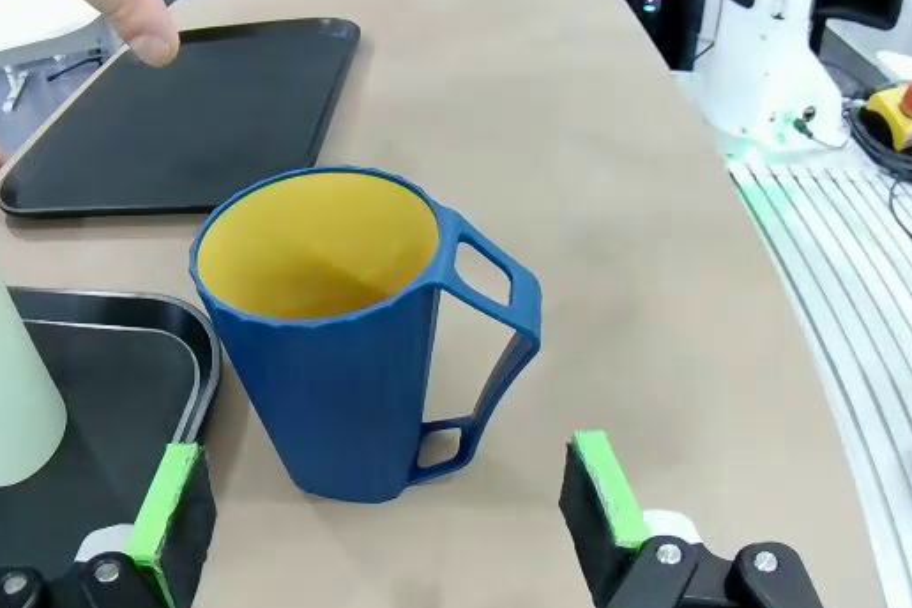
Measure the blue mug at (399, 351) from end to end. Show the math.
Real size ≈ 12.9 cm
Endpoints: (308, 170), (458, 469)
Apparent size = √((458 - 308)² + (469 - 170)²) = 335 px
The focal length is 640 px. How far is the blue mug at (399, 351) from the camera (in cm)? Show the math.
Depth = focal length · real size / apparent size = 640 · 12.9 / 335 = 24.6 cm
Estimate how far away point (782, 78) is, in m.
0.613
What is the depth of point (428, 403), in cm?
28.8
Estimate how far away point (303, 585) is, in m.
0.225
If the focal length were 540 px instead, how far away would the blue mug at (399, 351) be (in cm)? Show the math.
Depth = focal length · real size / apparent size = 540 · 12.9 / 335 = 20.8 cm
